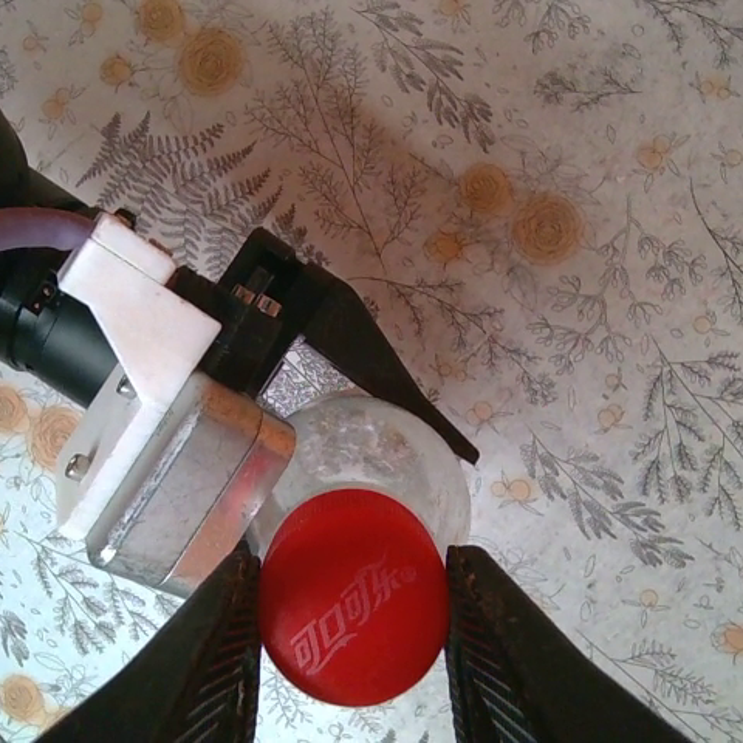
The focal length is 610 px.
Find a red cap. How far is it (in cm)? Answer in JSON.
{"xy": [353, 584], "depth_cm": 8.9}
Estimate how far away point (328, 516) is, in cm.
9.2
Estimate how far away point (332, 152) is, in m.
0.340
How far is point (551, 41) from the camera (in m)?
0.326
